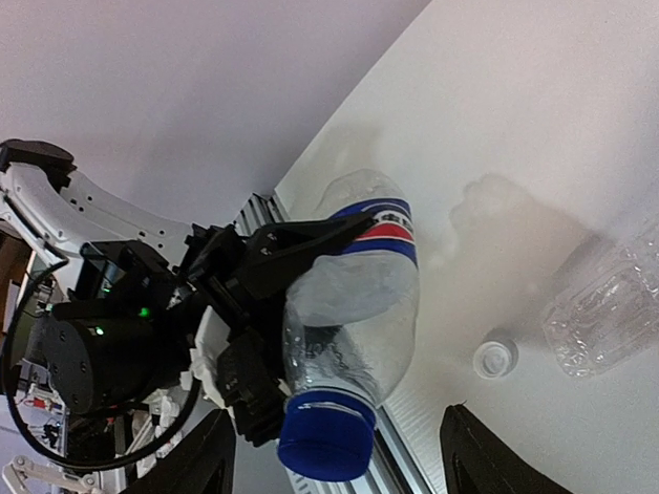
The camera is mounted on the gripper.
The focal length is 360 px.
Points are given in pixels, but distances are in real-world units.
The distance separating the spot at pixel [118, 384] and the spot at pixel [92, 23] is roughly 57.2 centimetres.
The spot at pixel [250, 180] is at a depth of 72.1 centimetres.
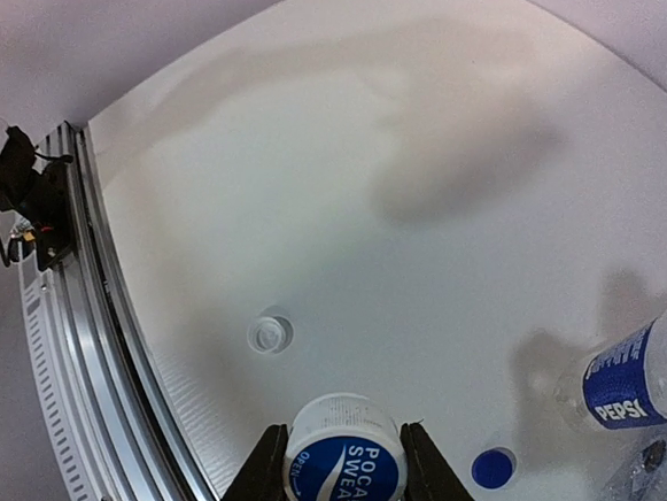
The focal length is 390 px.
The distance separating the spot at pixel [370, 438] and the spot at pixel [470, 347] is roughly 24.5 centimetres.
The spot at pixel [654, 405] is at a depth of 12.8 centimetres.
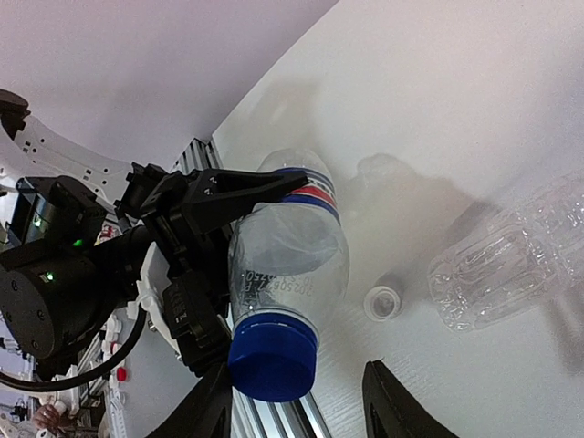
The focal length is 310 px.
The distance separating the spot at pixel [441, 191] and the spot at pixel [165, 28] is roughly 56.4 centimetres.
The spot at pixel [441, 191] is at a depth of 27.3 centimetres.
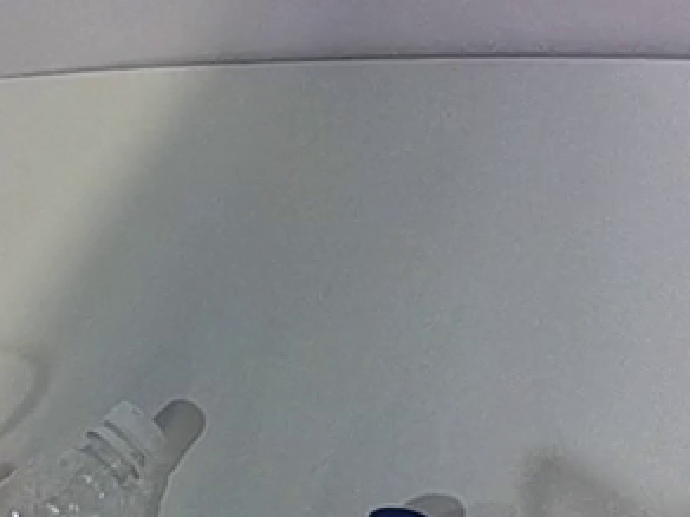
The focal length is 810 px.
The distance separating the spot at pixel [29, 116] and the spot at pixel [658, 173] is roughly 51.5 centimetres.
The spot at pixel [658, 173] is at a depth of 44.7 centimetres.
